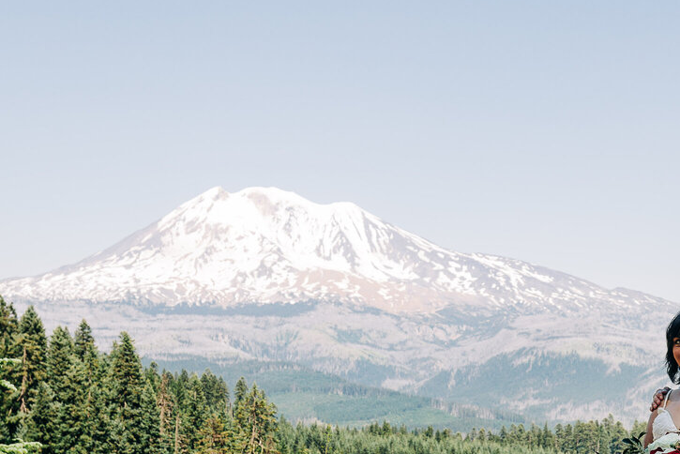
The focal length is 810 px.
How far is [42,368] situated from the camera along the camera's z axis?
50.7 metres

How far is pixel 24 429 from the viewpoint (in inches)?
1431

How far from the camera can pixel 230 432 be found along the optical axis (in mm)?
50325

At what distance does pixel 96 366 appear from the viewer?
56.5 meters

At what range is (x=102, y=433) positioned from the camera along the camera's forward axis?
41.5 metres

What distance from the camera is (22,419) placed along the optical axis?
38477mm

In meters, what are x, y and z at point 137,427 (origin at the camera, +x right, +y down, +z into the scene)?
(-11.16, 11.33, 45.99)

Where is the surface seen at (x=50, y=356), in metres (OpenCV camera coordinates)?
(-18.60, 8.71, 54.87)

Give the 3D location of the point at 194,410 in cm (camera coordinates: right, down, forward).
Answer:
(-1068, 1387, 6111)

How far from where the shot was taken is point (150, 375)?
63.3 meters

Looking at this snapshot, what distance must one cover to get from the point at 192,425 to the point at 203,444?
838 cm

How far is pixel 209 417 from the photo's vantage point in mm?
57243

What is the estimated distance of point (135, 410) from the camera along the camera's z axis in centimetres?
4647
